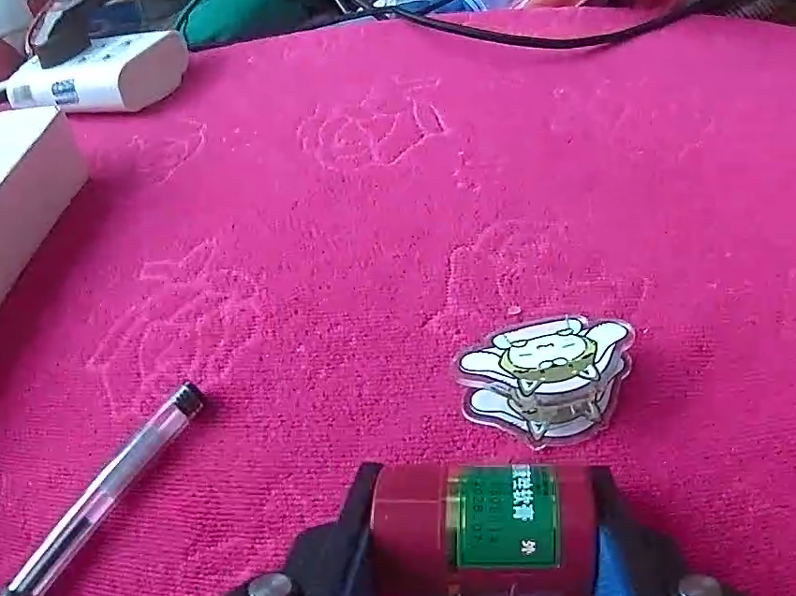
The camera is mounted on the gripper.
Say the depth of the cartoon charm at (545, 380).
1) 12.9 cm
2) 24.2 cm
1
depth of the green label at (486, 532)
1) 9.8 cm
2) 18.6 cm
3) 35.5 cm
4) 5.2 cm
1
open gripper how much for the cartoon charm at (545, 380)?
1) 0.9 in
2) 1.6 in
2
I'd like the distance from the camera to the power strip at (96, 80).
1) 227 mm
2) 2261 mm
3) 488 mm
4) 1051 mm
1
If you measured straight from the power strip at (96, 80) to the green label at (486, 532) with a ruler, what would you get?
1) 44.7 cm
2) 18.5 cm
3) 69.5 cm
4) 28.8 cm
4
